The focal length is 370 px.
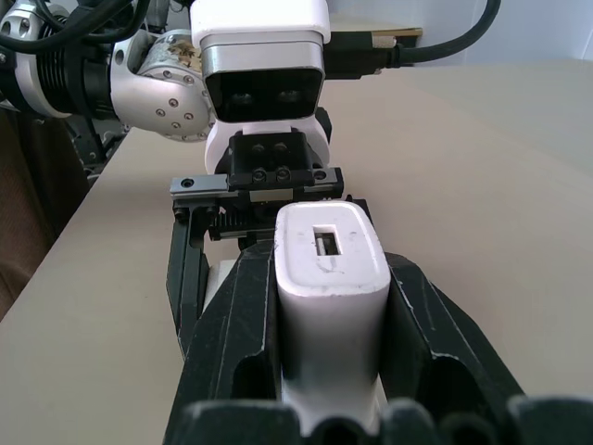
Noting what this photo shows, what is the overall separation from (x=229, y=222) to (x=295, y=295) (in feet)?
0.342

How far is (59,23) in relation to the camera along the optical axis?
19.6 centimetres

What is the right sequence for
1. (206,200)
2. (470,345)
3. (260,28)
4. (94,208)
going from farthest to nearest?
1. (94,208)
2. (206,200)
3. (260,28)
4. (470,345)

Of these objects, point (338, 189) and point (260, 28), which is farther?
point (338, 189)

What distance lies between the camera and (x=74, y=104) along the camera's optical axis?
229 millimetres

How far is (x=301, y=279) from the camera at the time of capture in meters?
0.070

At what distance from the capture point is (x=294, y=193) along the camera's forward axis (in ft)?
0.510

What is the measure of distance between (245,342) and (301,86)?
0.320 ft

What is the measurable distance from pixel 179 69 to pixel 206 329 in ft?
0.657

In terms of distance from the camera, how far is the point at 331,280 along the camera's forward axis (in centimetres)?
7.0

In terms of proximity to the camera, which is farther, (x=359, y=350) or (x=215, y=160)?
(x=215, y=160)

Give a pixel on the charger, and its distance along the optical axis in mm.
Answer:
(331, 279), 70 mm

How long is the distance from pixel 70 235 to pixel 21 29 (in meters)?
0.128

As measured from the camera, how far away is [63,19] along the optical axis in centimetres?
19.7

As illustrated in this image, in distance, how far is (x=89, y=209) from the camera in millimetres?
286

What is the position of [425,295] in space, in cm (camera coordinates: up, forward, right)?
(-1.4, 7.0, 2.6)

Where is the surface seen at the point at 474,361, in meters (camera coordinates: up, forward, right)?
(-0.023, 0.059, 0.030)

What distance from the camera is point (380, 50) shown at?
137 millimetres
